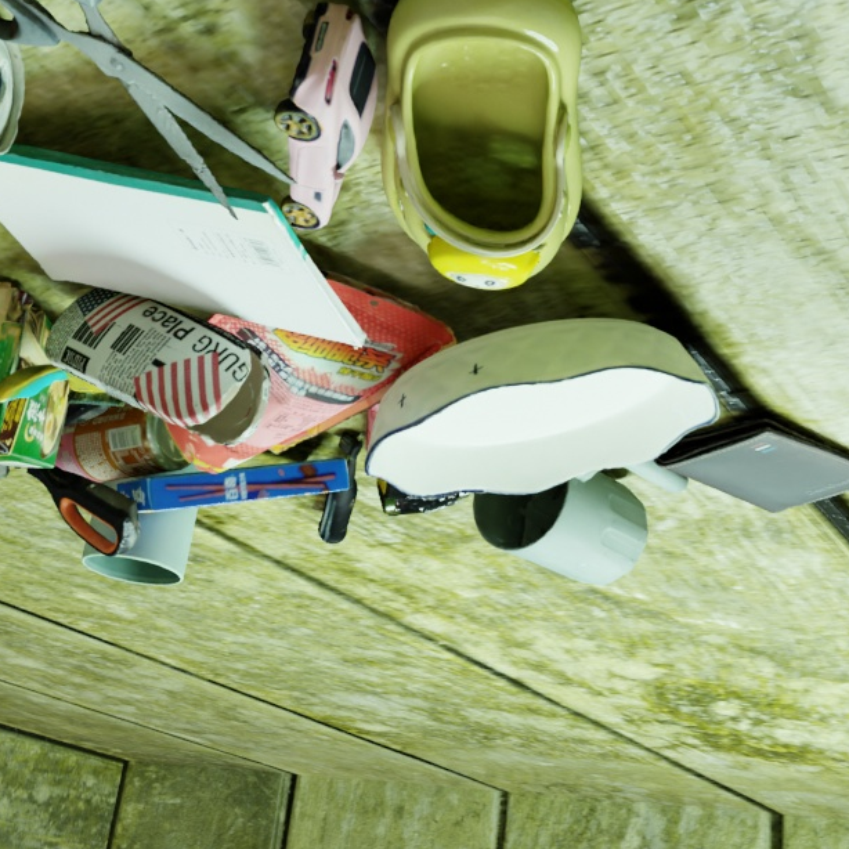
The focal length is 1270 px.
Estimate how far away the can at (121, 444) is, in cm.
96.3
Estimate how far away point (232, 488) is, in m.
0.94
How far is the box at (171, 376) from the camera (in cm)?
73.5
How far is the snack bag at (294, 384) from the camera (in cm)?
78.4
